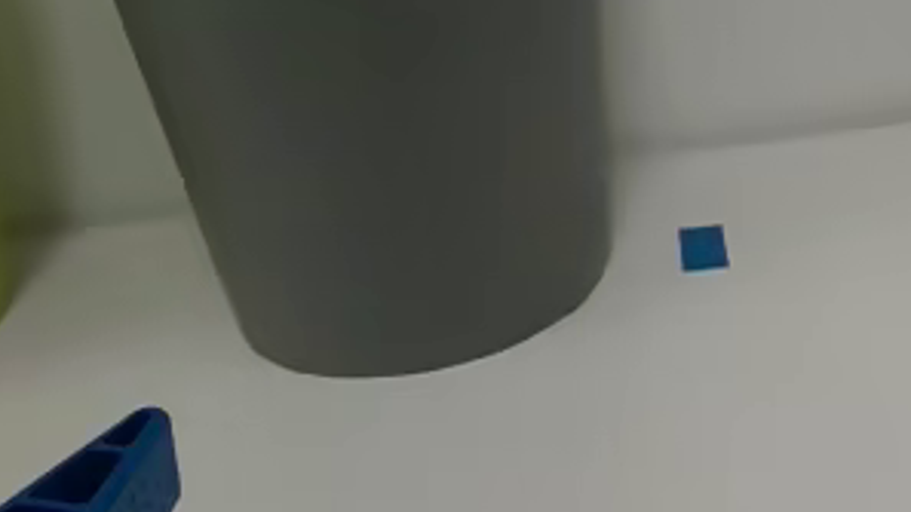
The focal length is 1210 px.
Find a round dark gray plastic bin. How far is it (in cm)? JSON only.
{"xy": [366, 22], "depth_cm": 37.8}
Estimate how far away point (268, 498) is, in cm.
37.7
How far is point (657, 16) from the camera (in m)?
0.580
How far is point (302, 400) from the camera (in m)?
0.427
